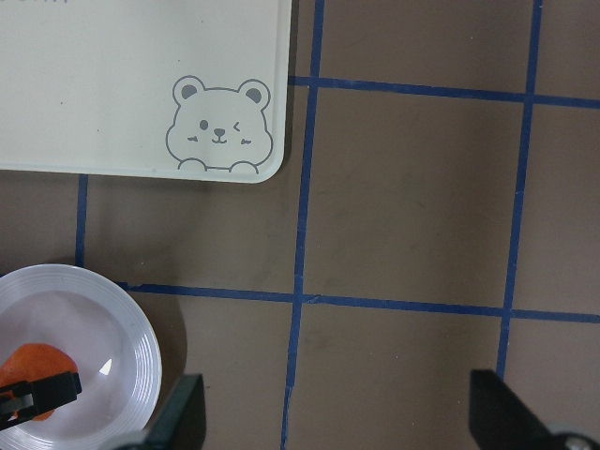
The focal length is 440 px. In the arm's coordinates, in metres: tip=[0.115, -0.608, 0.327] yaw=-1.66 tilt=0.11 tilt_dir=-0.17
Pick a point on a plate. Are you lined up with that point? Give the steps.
Plate: pixel (63, 307)
Where the gripper would land: (311, 275)
Offset right in the picture ~ -0.270 m
Offset up in the picture ~ -0.026 m
Picture right, in the arm's axes = (cos(yaw), sin(yaw)) = (cos(-1.66), sin(-1.66)) = (-0.089, -0.996)
Picture up, in the arm's axes = (-sin(yaw), cos(yaw)) = (0.996, -0.089)
Move = offset right * picture right + offset up * picture up = -0.270 * (-0.089, -0.996) + (-0.026) * (0.996, -0.089) = (-0.002, 0.271) m
New position = tip + move = (0.115, -0.608) + (-0.002, 0.271) = (0.113, -0.337) m
Distance to move = sqrt((-0.002)**2 + 0.271**2) = 0.271 m
Lined up (within 0.02 m)? 0.271 >= 0.02, so no
